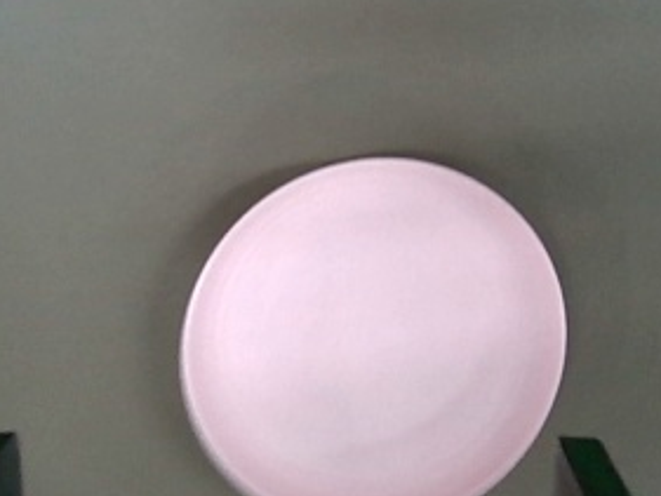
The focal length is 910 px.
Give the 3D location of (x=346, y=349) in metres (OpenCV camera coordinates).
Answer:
(0.009, 0.053, 0.499)

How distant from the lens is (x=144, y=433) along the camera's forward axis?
50.3cm

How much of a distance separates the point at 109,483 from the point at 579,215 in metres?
0.293

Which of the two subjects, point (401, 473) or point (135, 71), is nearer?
point (135, 71)

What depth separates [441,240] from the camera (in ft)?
1.599

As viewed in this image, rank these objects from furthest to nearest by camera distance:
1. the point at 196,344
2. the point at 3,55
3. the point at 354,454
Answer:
the point at 354,454 → the point at 196,344 → the point at 3,55

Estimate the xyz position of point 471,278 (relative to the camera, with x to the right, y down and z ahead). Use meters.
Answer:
(0.076, 0.016, 0.495)

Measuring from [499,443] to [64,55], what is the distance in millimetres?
306

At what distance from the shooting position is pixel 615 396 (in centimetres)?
52.8

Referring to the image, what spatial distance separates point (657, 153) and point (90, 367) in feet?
1.065

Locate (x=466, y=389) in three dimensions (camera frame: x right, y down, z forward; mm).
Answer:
(75, 76, 510)

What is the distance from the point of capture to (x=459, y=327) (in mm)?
502

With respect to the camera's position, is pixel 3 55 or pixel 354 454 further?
pixel 354 454

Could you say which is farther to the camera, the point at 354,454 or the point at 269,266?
the point at 354,454

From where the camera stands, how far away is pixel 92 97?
450 mm

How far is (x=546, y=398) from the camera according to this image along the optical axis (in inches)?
19.61

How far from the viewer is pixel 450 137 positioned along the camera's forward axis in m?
0.476

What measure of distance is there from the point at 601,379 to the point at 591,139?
0.139m

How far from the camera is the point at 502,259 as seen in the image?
0.490 metres

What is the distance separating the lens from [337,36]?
1.493 feet

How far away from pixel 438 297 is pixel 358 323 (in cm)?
4.5

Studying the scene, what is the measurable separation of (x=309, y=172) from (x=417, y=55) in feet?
0.271

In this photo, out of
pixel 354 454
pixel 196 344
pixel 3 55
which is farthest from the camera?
pixel 354 454
